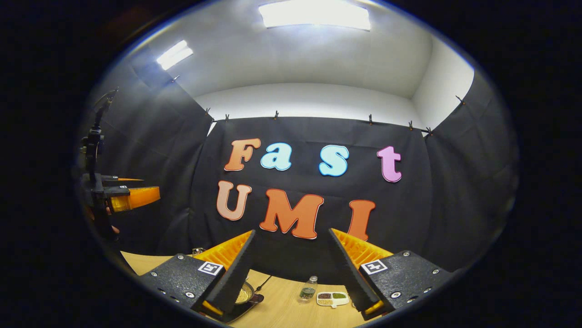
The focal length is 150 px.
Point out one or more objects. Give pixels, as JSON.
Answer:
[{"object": "divided dish", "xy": [333, 298]}, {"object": "small bottle", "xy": [308, 289]}]

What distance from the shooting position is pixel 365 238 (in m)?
0.58
